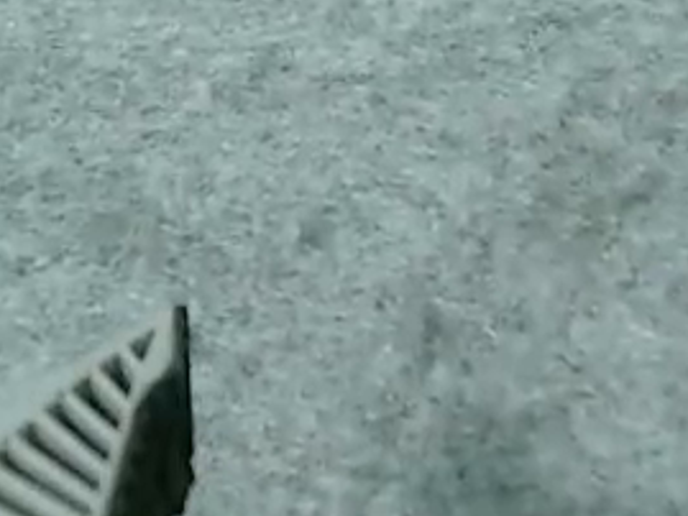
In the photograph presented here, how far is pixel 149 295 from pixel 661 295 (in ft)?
0.30

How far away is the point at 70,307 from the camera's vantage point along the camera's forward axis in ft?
0.70

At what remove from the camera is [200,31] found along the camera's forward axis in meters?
0.24

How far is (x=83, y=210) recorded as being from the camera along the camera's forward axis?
0.730ft

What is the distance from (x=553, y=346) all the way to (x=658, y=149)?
0.05 meters

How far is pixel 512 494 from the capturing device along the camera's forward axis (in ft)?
0.62

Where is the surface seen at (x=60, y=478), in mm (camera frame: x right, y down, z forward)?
(-25, 19, 102)

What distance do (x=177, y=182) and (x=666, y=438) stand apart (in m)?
0.10

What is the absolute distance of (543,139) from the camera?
222 mm

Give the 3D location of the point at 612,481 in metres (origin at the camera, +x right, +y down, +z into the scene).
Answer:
(0.042, 0.035, 0.188)

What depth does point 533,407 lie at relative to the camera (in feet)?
0.64

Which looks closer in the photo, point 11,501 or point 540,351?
point 11,501

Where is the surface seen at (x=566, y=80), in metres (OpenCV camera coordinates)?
(0.044, -0.035, 0.228)

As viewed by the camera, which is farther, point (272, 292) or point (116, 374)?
point (272, 292)

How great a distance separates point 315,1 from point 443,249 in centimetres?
6.8

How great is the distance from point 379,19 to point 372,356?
0.08 m

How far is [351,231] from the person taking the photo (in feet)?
0.70

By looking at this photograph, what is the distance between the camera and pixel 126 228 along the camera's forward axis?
0.22 meters

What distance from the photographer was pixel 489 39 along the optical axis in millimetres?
235

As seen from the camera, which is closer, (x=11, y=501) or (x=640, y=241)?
(x=11, y=501)
